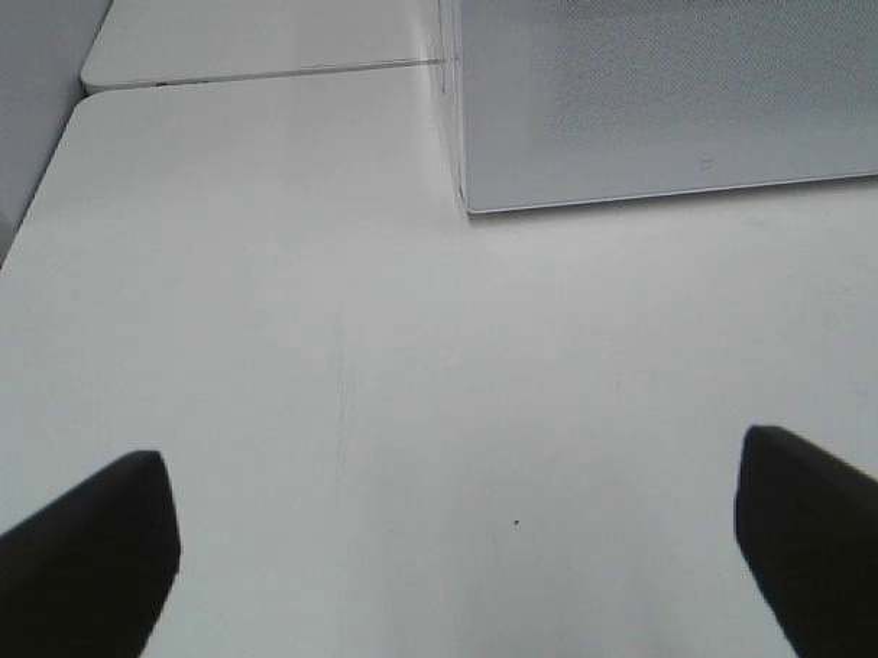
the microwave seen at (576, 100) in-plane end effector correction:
0.080 metres to the right; 0.038 metres up
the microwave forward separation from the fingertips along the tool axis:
0.377 metres
